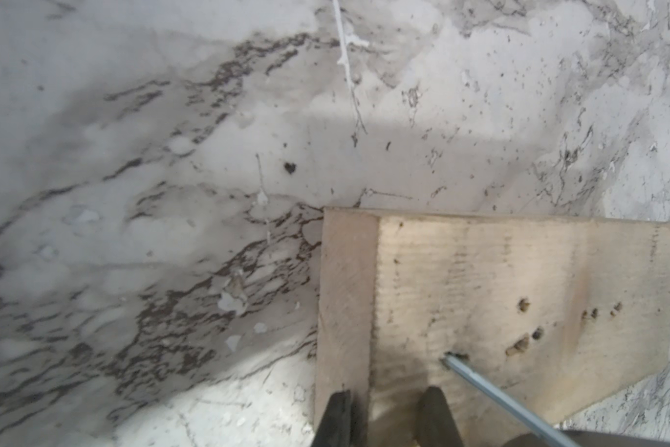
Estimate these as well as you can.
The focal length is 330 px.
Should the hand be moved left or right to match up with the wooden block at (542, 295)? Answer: right
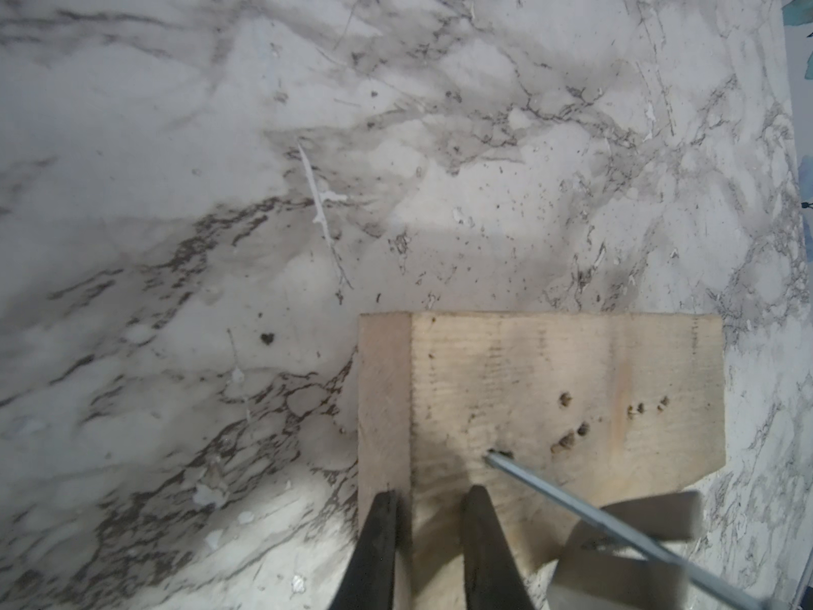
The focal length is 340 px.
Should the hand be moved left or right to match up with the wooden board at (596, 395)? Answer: right
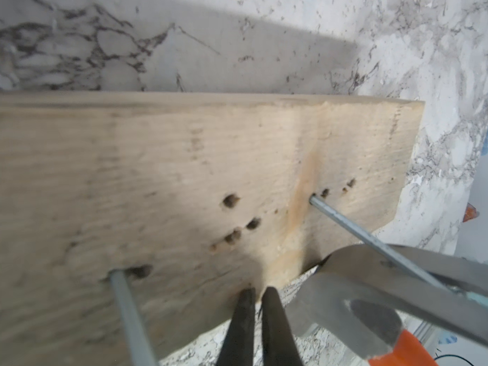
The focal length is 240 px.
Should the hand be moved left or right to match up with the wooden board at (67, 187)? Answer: left
